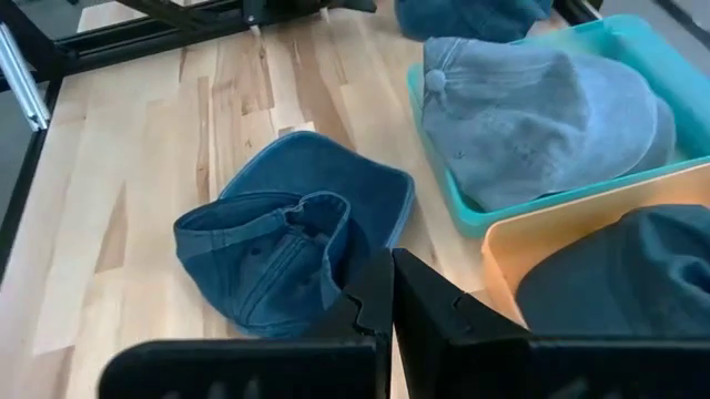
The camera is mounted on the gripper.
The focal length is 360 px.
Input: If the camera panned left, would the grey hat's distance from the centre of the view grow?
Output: Yes.
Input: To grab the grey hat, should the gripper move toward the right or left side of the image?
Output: Right.
